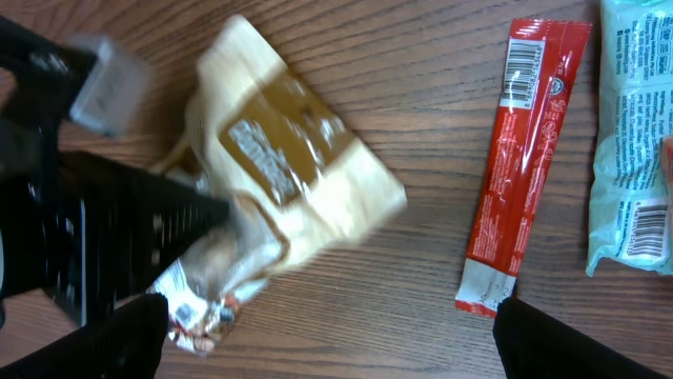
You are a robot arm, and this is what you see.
4 centimeters forward along the gripper axis — would that still leave it short of the flat red stick packet at (521, 158)? Return a boolean.
Answer:
true
move needed by the fingertips to reach the pale blue crinkled packet at (632, 137), gripper frame
Answer in a sentence.
Answer:
Go 12.4 centimeters right, 3.2 centimeters up and 6.6 centimeters forward.
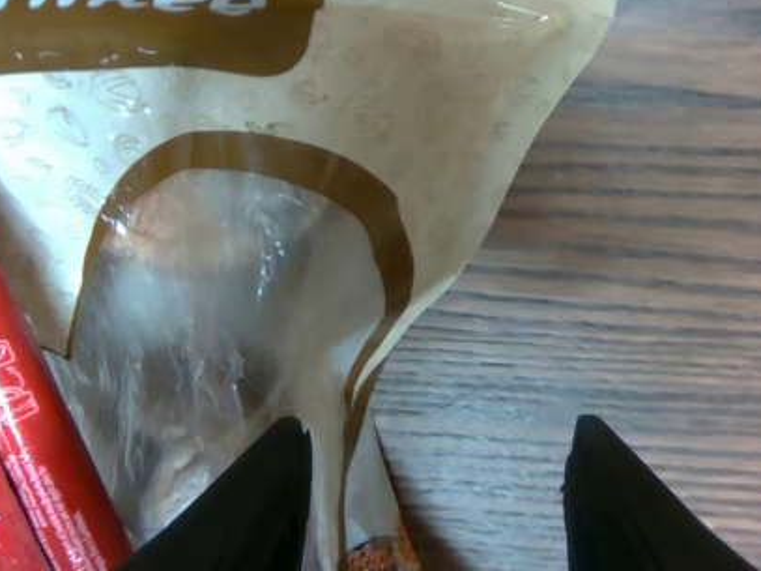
move needed by the fingertips to reach the beige packet at (206, 143), gripper frame
Answer in a sentence.
Answer:
Go 3.1 centimeters left, 4.6 centimeters up and 1.2 centimeters forward.
